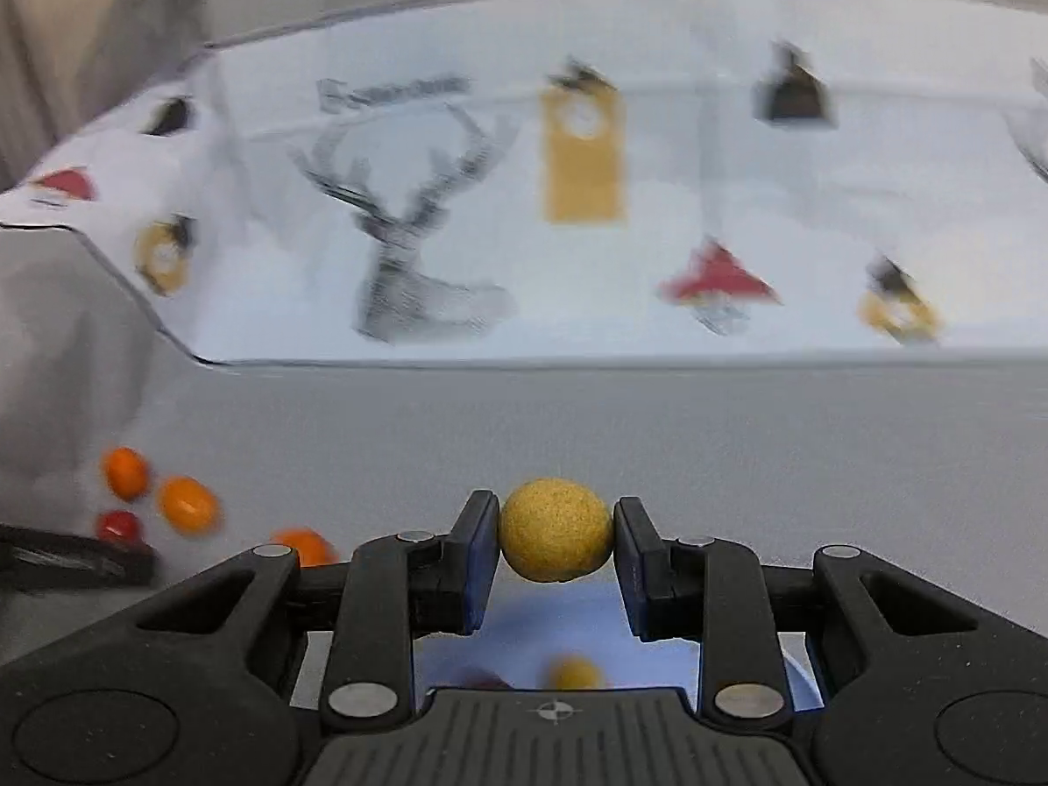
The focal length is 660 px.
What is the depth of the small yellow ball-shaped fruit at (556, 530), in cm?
14.5
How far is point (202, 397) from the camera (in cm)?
46.2
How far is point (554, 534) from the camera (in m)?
0.13
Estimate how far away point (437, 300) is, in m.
0.51
